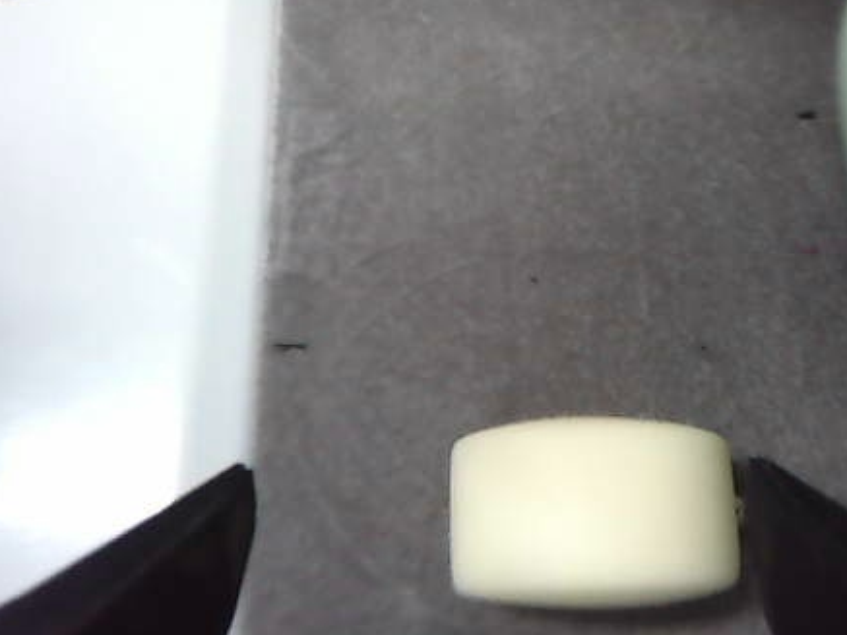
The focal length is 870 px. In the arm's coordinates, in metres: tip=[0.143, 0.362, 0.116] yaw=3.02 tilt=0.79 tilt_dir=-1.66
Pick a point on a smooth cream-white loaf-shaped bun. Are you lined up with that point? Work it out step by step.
Smooth cream-white loaf-shaped bun: at (592, 510)
Where the gripper would land if it went straight down: (510, 544)
Error right in the image ≈ 0.016 m
Error up in the image ≈ 0.006 m
Image right, in the arm's axes = (cos(yaw), sin(yaw)) = (cos(3.02), sin(3.02)) = (-0.993, 0.121)
Image up, in the arm's axes = (-sin(yaw), cos(yaw)) = (-0.121, -0.993)
Move = error right * image right + error up * image up = 0.016 * (-0.993, 0.121) + 0.006 * (-0.121, -0.993) = (-0.017, -0.004) m
New position = tip + move = (0.143, 0.362) + (-0.017, -0.004) = (0.126, 0.358) m
Length of the move = sqrt((-0.017)^2 + (-0.004)^2) = 0.017 m
Lined up (within 0.02 m)? 0.017 < 0.02, so yes
